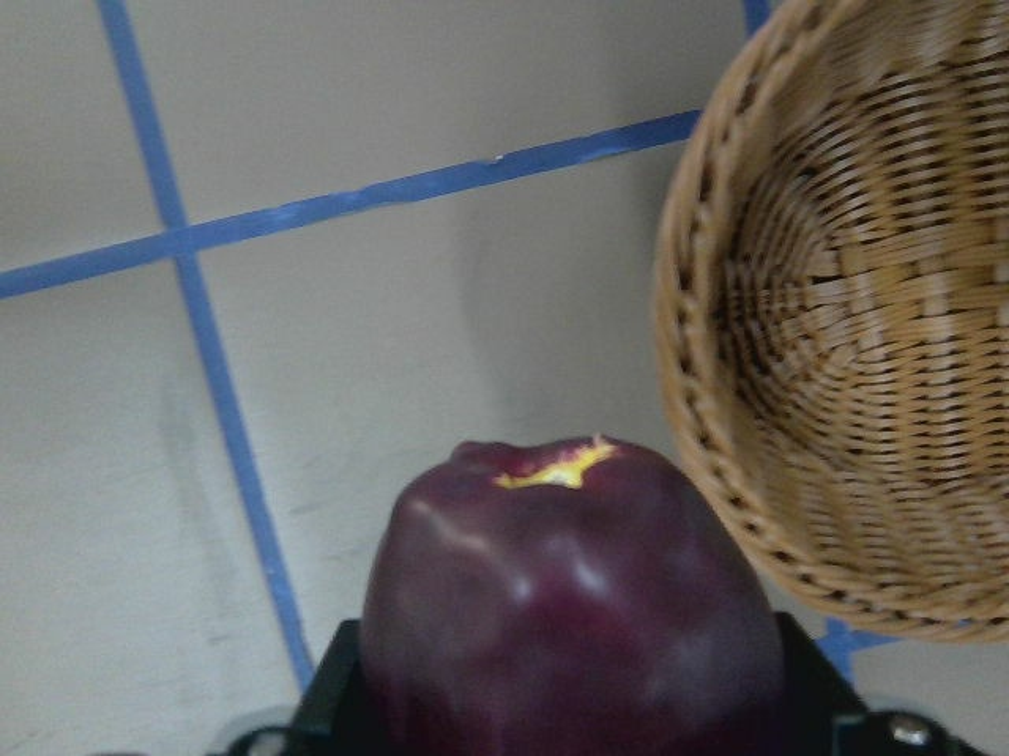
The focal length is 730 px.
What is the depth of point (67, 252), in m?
0.285
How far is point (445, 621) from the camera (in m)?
0.118
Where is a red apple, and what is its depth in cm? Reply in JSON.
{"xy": [565, 607], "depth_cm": 11.3}
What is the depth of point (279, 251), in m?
0.288
